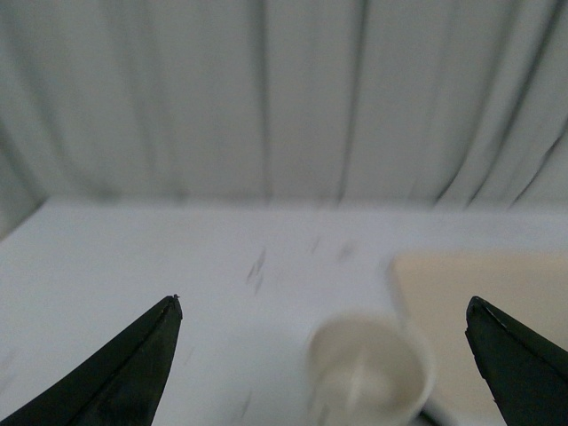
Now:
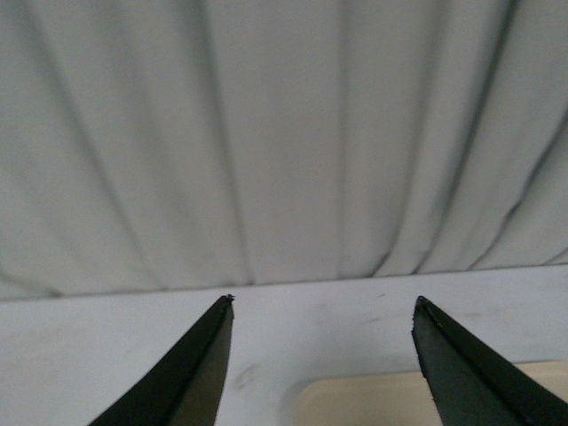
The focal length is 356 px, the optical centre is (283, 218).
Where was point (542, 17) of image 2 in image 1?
out of view
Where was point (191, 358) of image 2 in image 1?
on the gripper
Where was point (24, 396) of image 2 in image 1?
[181, 250]
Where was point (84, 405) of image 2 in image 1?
[228, 258]
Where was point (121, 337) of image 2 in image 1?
[244, 223]
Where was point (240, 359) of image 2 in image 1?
[341, 241]
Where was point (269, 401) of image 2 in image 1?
[368, 264]
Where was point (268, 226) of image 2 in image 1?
[372, 140]
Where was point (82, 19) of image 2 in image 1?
out of view
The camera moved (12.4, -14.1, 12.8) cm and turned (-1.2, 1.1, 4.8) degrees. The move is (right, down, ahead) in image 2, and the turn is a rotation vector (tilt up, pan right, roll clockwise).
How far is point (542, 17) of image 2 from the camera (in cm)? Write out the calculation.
In image 1: out of view, so can't triangulate
Estimated depth ≈ 25.1 cm
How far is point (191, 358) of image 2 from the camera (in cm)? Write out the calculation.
In image 1: it moves with the camera, so can't triangulate
Estimated depth ≈ 7.3 cm
